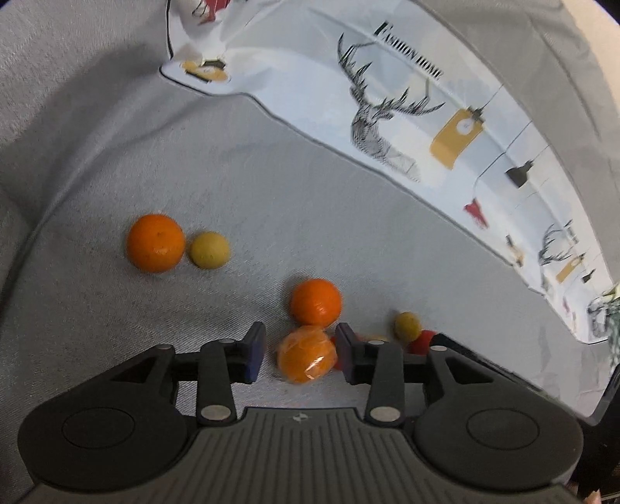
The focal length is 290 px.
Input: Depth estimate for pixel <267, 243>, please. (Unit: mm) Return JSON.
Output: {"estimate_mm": 236}
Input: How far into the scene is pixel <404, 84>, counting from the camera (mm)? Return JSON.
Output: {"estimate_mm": 367}
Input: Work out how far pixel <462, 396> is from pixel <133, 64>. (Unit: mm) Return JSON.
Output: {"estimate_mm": 291}
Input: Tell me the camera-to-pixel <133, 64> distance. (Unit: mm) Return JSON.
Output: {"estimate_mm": 168}
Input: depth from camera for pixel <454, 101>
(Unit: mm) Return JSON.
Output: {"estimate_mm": 371}
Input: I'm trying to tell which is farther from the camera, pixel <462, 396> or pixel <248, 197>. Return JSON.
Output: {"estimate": "pixel <248, 197>"}
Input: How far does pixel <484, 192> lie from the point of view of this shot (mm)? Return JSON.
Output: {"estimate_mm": 480}
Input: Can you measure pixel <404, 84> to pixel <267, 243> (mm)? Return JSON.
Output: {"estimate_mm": 345}
